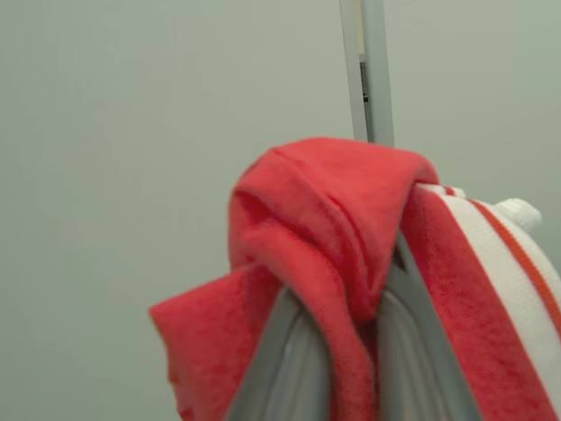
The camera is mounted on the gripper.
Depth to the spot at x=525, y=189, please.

Around 0.941 m.

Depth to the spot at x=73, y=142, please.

Around 0.548 m.

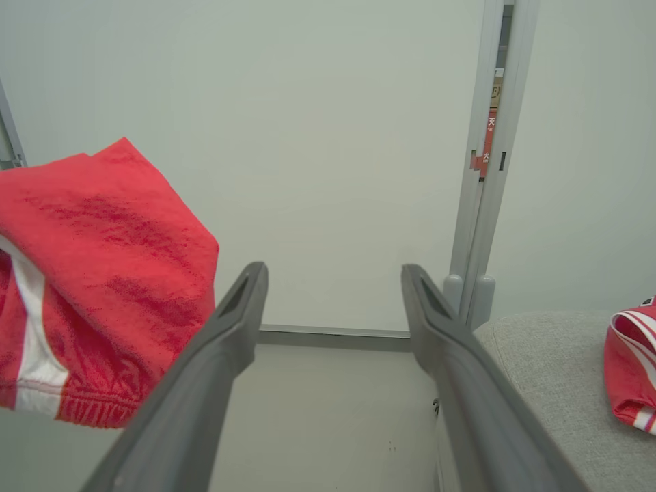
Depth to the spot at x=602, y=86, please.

Around 0.562 m.

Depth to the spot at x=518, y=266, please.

Around 0.709 m.

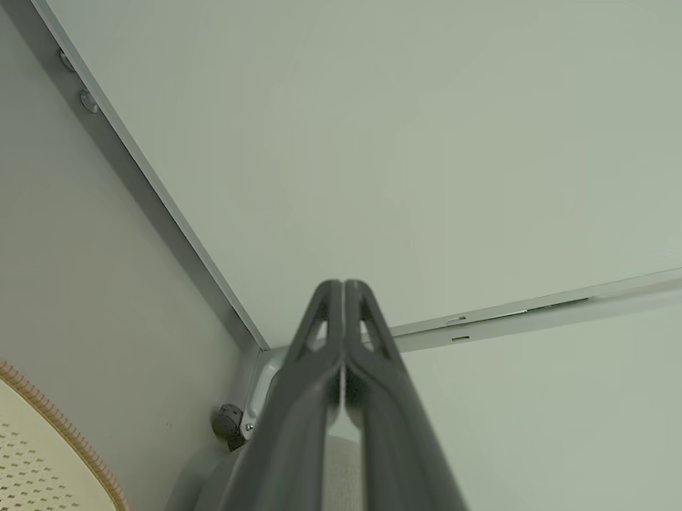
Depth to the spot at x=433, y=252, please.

Around 0.793 m.

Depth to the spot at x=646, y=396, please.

Around 0.965 m.

